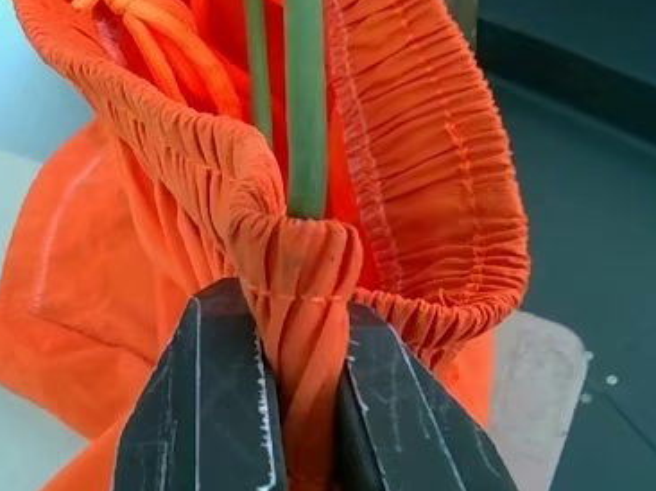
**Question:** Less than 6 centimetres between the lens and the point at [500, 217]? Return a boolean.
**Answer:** False

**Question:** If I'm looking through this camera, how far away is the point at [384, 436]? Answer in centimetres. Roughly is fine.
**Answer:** 6 centimetres

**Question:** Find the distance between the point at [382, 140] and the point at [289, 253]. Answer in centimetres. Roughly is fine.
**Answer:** 7 centimetres

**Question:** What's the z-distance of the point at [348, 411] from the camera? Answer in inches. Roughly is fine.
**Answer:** 3 inches

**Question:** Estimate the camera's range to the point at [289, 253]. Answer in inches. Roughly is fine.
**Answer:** 3 inches

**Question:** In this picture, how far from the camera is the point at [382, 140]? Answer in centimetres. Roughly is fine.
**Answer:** 13 centimetres

